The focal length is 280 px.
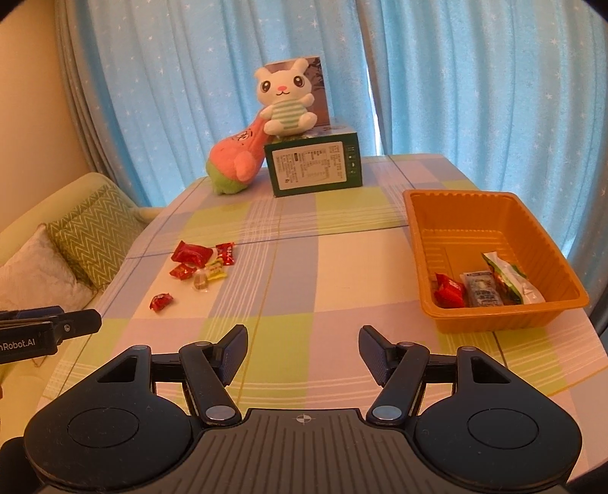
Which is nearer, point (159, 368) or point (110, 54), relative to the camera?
point (159, 368)

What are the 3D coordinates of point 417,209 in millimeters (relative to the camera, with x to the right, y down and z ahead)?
(190, -87, 442)

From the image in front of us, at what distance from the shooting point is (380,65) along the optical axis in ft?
2.127

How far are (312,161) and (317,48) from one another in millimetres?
461

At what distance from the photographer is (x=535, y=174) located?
68.7cm

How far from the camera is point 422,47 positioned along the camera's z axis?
61.4 centimetres

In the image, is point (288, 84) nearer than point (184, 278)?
No

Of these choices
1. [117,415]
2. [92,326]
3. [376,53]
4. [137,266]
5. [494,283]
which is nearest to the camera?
[117,415]

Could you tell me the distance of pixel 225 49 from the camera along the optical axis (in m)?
0.762

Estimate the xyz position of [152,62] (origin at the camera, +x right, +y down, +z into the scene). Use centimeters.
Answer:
(-62.9, -83.9, 85.6)

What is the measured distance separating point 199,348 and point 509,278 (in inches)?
14.08

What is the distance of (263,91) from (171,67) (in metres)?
0.662

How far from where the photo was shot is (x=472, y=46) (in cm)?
53.8

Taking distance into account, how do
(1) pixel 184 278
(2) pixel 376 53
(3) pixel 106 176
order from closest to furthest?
(1) pixel 184 278
(2) pixel 376 53
(3) pixel 106 176

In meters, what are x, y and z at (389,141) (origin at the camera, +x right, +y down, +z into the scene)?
(0.270, -0.378, 0.804)

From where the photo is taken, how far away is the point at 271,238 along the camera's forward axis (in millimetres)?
514

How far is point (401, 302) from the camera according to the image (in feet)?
1.136

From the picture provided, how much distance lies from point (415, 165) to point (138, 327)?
0.729 m

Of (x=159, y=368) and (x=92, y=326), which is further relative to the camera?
(x=92, y=326)

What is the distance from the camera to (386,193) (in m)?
0.584

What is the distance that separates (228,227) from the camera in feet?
1.873

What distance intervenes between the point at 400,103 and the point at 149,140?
111.6cm

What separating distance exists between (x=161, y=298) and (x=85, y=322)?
234 millimetres
